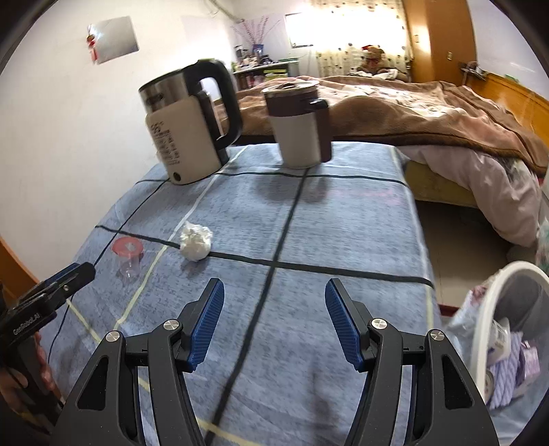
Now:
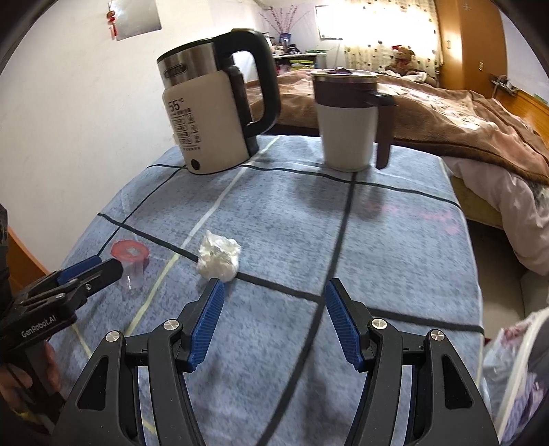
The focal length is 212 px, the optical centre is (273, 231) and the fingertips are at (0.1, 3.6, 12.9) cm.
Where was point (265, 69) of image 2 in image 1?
[226, 92]
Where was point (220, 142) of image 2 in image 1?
[196, 156]
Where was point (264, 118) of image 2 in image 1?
[229, 133]
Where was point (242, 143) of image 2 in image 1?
[214, 155]
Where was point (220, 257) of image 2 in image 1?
[195, 237]
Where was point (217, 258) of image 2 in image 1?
[193, 239]
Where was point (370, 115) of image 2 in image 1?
[311, 119]
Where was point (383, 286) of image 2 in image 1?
[323, 249]
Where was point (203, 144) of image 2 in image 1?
[182, 159]
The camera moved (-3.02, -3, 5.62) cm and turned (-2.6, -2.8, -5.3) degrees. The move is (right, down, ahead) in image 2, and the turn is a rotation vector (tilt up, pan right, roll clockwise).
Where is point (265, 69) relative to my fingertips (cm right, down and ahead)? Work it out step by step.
In image 1: (226, 92)
Lens distortion: too large to triangulate
Estimated depth ≈ 22.0 cm
Right of the camera ≈ -1.0 cm
Down from the camera ≈ -21.3 cm
Offset = (right, down, depth) - fingertips = (-1.0, -21.3, 22.0) - (0.1, 3.6, 12.9) = (-1.1, -24.9, 9.1) cm
Is that point where the fingertips would close? no
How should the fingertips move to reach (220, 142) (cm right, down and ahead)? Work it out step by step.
In image 1: (196, 156)
Lens distortion: small
Corrected for the turn = (196, 156) rotated by (2.6, 2.8, 5.3) degrees = (214, 140)
Disparity in x = 214 - 220 = -6 px, too small to triangulate
Estimated depth ≈ 29.6 cm
Right of the camera ≈ -8.1 cm
Down from the camera ≈ -13.5 cm
Offset = (right, down, depth) - fingertips = (-8.1, -13.5, 29.6) - (0.1, 3.6, 12.9) = (-8.2, -17.1, 16.7) cm
Is that point where the fingertips would close? no
